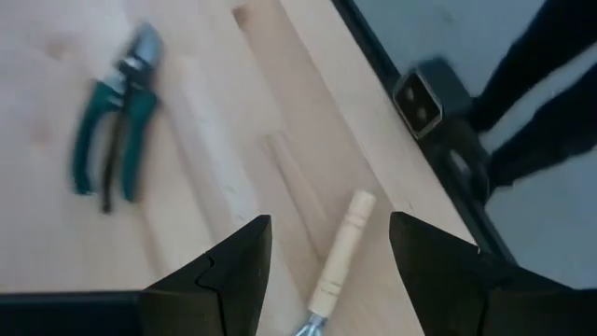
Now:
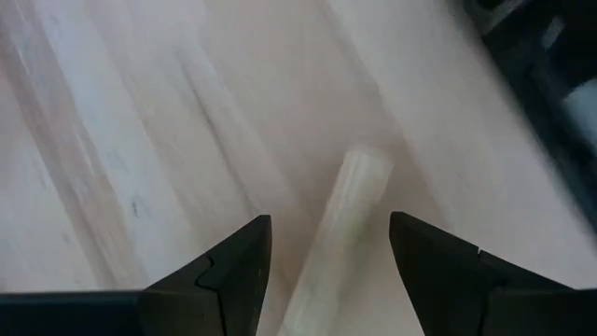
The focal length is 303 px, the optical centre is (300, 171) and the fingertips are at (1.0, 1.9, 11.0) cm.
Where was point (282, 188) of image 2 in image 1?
[319, 209]
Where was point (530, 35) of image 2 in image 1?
[437, 142]
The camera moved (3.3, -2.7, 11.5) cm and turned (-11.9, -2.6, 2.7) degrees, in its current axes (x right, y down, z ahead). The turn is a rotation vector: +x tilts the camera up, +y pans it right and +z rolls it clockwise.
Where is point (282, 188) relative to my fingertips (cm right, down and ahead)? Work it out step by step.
Match in image 1: (319, 209)
Lens distortion: small
Corrected for the turn = (319, 209) rotated by (11.9, 2.6, -2.7) degrees = (333, 145)
Disparity in x = 333 − 282 = 51 px
Pixels from centre = 333 − 300 = 33 px
Depth = (focal length × move right − pixels from centre × move ahead) ÷ disparity = (303 × 3.3 − 33 × 11.5) ÷ 51 = (999.9 − 379.5) ÷ 51 = 620.4 ÷ 51 = 12.2 cm
Right of the camera = (x − centre x) × depth ÷ focal length = (282 − 300) × 12.2 ÷ 303 = -0.7 cm
Down from the camera = (y − centre y) × depth ÷ focal length = (188 − 171) × 12.2 ÷ 303 = 0.7 cm
Offset = (right, down, depth) − fingertips = (-0.7, 0.7, 12.2) − (1.0, 1.9, 11.0) = (-1.7, -1.2, 1.2) cm
Between the fingers? no
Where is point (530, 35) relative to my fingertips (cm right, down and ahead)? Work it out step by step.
Match in image 1: (437, 142)
Lens distortion: small
Corrected for the turn = (437, 142) rotated by (11.9, 2.6, -2.7) degrees = (458, 67)
Disparity in x = 458 − 530 = -72 px
Pixels from centre = 458 − 300 = 158 px
Depth = (focal length × move right − pixels from centre × move ahead) ÷ disparity = (303 × 3.3 − 158 × 11.5) ÷ (-72) = (999.9 − 1817) ÷ (-72) = -817.1 ÷ (-72) = 11.3 cm
Right of the camera ≈ 8.7 cm
Down from the camera ≈ -5.2 cm
Offset = (right, down, depth) − fingertips = (8.7, -5.2, 11.3) − (1.0, 1.9, 11.0) = (7.7, -7.1, 0.3) cm
Between the fingers? no
